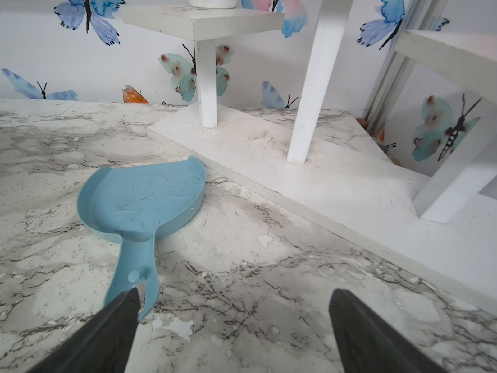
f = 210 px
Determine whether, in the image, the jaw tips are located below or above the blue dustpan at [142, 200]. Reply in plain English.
The jaw tips appear below the blue dustpan at [142, 200] in the image.
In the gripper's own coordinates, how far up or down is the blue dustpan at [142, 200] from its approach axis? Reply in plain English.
The up/down move of the end effector in its own frame that lines it up with the blue dustpan at [142, 200] is 39 mm down.
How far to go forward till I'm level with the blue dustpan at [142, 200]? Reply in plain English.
153 mm forward.
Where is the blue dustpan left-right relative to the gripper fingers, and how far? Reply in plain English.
Approximately 106 mm to the left.
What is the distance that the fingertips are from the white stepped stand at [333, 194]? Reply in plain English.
The gap is 207 mm.
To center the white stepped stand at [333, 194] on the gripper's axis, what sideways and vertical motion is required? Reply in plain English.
It's 125 mm to the right and 35 mm down in the gripper's frame.
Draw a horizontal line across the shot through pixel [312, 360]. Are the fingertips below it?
No.
